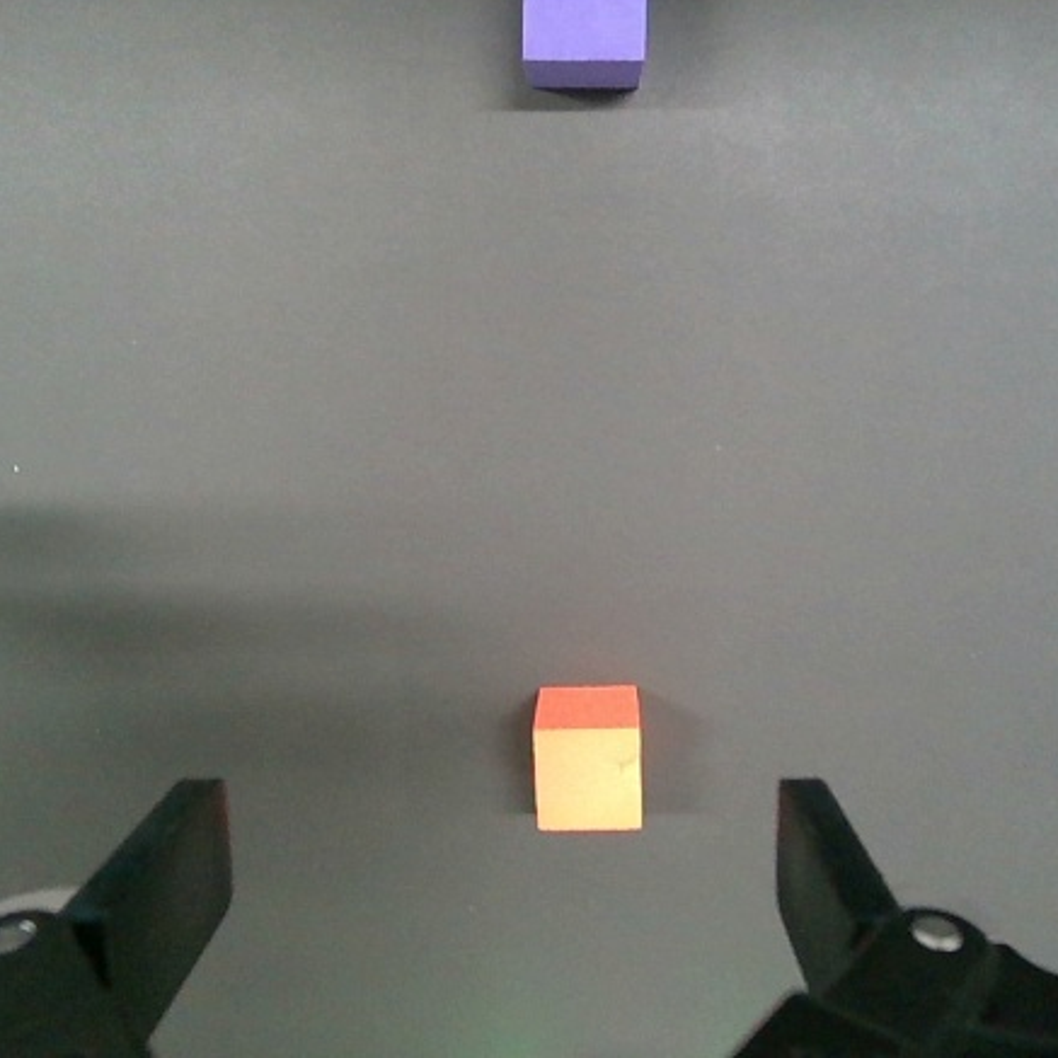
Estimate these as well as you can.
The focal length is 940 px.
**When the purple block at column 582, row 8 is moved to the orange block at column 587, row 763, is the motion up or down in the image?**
down

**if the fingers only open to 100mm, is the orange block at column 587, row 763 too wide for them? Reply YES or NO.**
NO

